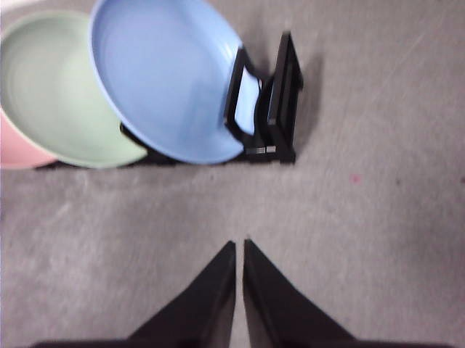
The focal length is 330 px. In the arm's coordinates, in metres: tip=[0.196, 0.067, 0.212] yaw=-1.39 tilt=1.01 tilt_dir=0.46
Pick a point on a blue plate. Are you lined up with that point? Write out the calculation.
Blue plate: pixel (163, 80)
Spot straight below the gripper: (331, 327)
Gap right in the image ≈ -0.117 m
Gap up in the image ≈ 0.225 m
Image right, in the arm's axes = (cos(yaw), sin(yaw)) = (cos(-1.39), sin(-1.39)) = (0.180, -0.984)
Image up, in the arm's axes = (-sin(yaw), cos(yaw)) = (0.984, 0.180)
Move = gap right * image right + gap up * image up = -0.117 * (0.180, -0.984) + 0.225 * (0.984, 0.180) = (0.200, 0.156) m
Goal = tip + move = (0.196, 0.067) + (0.200, 0.156) = (0.396, 0.223) m
Distance to move = sqrt(0.200^2 + 0.156^2) = 0.254 m
Lined up (within 0.02 m)? 0.254 >= 0.02, so no
